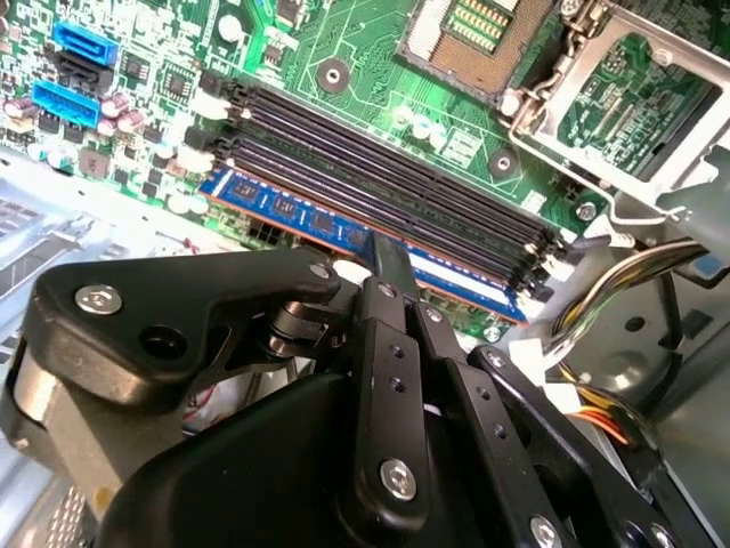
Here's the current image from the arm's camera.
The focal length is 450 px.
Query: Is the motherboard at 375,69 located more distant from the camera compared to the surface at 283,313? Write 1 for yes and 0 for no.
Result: 1
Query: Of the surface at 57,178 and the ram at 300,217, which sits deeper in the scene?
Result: surface at 57,178
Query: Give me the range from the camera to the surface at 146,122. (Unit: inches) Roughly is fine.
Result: 7
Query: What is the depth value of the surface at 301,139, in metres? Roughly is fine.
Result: 0.17
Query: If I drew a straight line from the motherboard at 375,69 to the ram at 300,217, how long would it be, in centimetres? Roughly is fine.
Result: 6
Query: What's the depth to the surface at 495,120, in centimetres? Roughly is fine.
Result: 17
